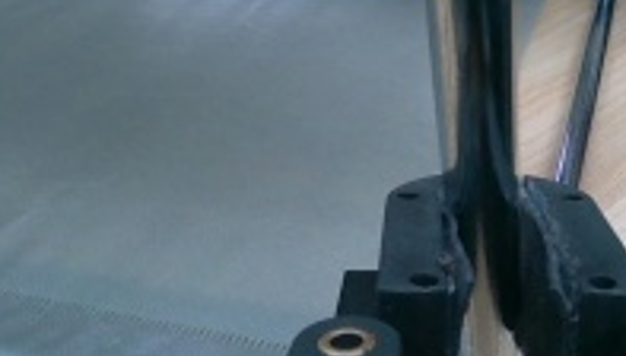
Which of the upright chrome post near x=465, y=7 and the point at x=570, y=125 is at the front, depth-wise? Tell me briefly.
It looks like the upright chrome post near x=465, y=7 is nearer.

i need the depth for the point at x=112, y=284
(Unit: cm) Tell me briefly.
About 21.9 centimeters.

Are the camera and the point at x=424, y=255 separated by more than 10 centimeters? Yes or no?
No.

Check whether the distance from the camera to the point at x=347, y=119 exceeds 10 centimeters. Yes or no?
Yes.

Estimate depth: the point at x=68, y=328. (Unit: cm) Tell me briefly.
I'd estimate 20.6 centimeters.

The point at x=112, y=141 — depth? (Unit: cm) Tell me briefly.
About 28.9 centimeters from the camera.

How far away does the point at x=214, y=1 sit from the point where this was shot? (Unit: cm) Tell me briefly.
That's 39.3 centimeters.

